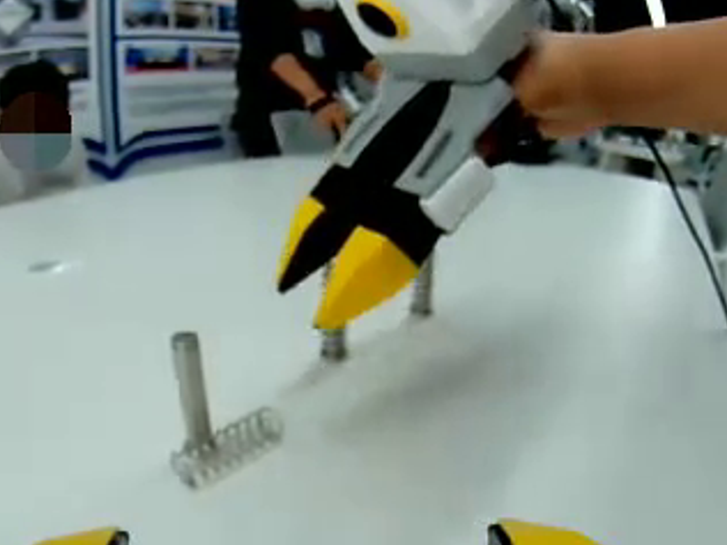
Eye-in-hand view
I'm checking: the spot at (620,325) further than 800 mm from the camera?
no
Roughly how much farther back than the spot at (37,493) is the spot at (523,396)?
97 mm
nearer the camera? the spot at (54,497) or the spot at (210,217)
the spot at (54,497)
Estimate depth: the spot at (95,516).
156 mm
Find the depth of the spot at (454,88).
211 mm
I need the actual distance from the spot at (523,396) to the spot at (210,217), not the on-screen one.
518 mm
